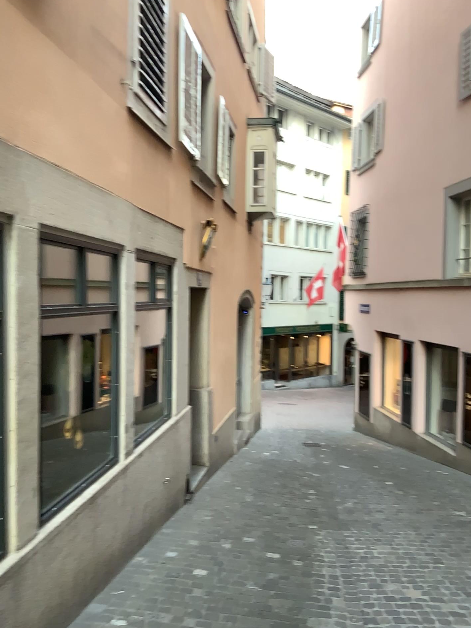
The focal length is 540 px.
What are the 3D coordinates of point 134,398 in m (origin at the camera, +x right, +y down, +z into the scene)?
(-0.84, 0.70, 4.44)

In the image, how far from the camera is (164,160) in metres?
4.91

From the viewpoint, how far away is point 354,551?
4544mm

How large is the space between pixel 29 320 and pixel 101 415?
1359mm

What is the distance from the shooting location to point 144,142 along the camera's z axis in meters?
4.46

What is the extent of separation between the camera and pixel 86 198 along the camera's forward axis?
3.43m

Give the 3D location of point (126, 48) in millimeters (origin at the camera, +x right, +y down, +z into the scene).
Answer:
(-816, -1995, 4027)

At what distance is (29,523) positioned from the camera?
9.14 feet

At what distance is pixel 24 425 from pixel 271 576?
7.72ft

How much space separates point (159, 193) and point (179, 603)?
3.25 m

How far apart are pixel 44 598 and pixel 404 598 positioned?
242 centimetres

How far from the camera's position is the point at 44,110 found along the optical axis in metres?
2.86

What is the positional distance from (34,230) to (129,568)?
2.68 m

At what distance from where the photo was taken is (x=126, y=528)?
4148 millimetres

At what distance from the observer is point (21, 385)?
2.69 metres

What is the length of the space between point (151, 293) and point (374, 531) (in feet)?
9.87

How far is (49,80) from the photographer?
9.54 ft

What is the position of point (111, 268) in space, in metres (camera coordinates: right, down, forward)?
(-0.92, -0.34, 4.00)
